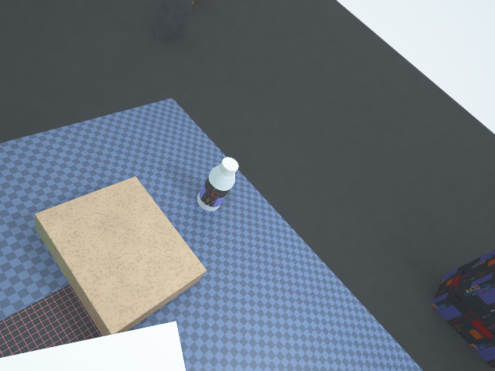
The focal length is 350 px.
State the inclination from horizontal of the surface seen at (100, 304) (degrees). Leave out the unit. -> 0
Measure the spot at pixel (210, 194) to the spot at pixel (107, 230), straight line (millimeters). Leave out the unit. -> 191
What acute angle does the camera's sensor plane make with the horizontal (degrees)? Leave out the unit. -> 45
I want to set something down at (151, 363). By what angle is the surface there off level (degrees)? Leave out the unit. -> 0
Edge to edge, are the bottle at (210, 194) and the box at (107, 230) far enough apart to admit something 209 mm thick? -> no
